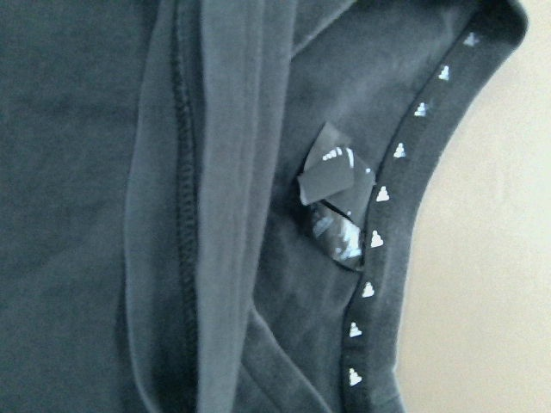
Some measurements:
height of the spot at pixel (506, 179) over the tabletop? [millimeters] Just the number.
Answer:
0
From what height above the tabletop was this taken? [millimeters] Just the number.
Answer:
150
